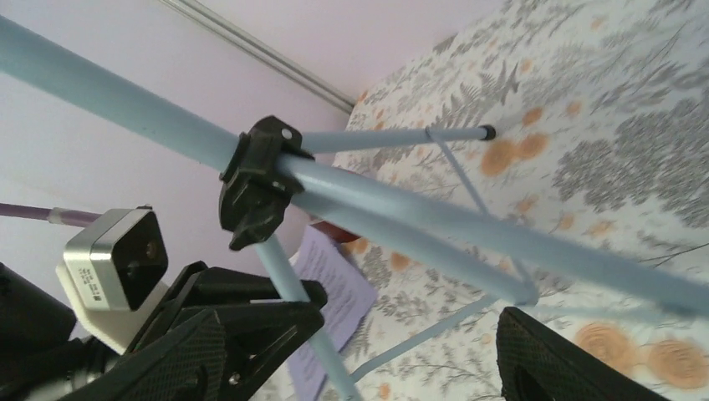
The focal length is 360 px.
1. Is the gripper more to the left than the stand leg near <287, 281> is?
no
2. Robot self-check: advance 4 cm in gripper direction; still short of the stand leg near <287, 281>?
yes
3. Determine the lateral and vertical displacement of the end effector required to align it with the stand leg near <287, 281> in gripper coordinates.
4.1 cm to the left, then 4.9 cm down
